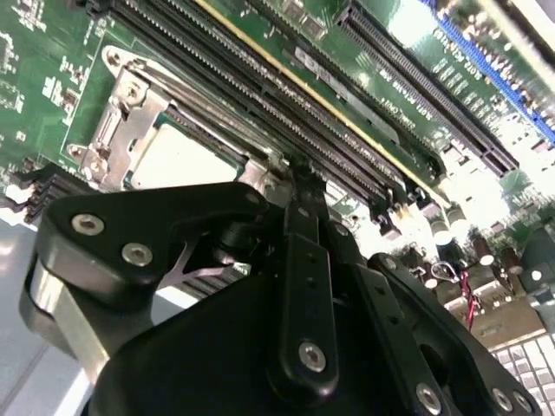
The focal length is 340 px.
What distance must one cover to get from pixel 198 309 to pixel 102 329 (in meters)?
0.018

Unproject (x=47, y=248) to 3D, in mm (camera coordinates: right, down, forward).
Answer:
(-46, 8, 68)

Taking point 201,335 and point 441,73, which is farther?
point 441,73

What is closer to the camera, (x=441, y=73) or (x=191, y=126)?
(x=441, y=73)

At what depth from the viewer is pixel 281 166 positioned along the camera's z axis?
15.4 cm

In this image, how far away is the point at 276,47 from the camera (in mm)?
102

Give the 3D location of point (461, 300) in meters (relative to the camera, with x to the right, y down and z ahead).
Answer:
(0.096, 0.049, 0.176)

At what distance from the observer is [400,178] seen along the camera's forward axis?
14.9 cm

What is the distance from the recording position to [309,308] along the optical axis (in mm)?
74

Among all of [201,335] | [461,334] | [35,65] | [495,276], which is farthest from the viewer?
[495,276]

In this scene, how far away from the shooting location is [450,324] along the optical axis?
9.7cm

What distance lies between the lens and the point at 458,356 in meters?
0.088

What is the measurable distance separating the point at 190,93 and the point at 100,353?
104mm

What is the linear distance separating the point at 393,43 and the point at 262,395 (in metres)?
0.107

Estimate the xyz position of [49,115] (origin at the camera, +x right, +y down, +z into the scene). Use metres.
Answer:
(-0.104, -0.042, 0.156)

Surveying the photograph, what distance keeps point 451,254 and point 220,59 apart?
0.139 m

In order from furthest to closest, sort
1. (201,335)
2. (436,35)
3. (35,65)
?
1. (35,65)
2. (436,35)
3. (201,335)

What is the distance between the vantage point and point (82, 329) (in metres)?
0.067

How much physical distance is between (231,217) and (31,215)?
0.143 metres

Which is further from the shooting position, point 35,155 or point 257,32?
point 35,155

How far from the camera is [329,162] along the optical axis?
149mm

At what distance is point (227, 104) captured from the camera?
13.9 centimetres

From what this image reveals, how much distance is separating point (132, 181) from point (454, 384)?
14.9 cm
